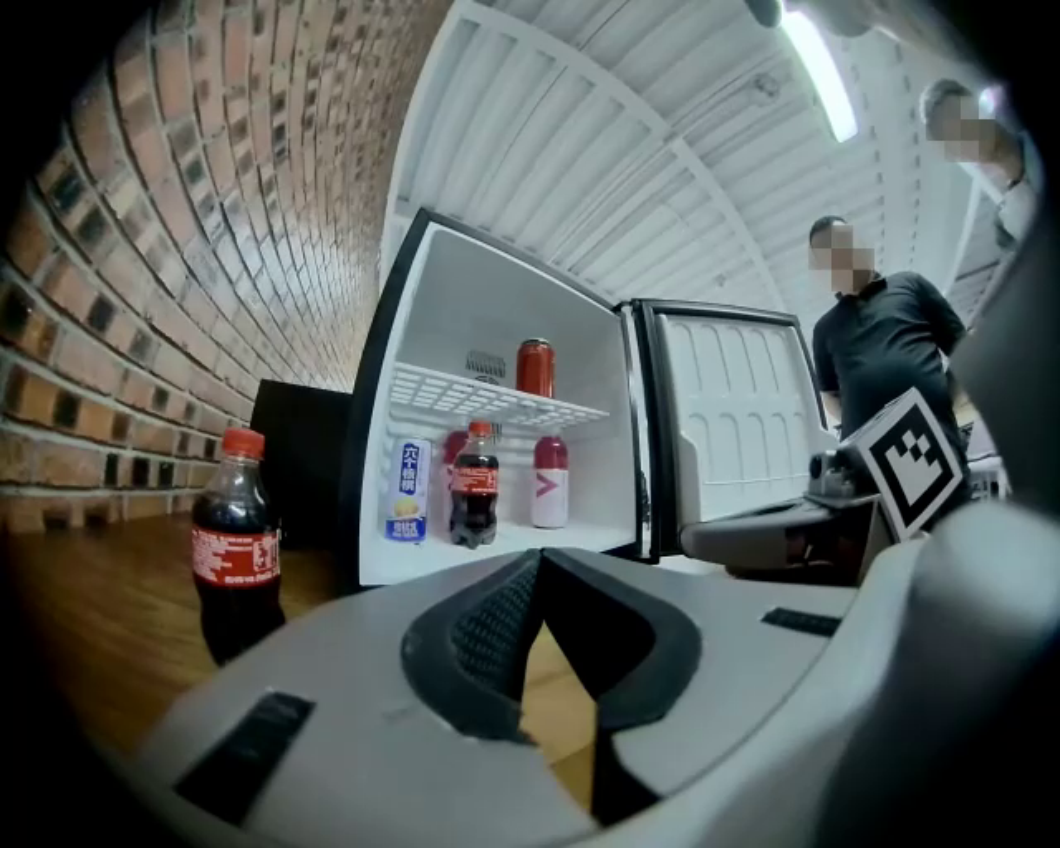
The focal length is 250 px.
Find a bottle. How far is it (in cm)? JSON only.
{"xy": [472, 522], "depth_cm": 28.9}
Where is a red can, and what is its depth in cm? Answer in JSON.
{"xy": [535, 366], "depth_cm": 39.8}
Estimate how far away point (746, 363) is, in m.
0.387
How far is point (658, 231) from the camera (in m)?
1.627
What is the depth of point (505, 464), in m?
0.487
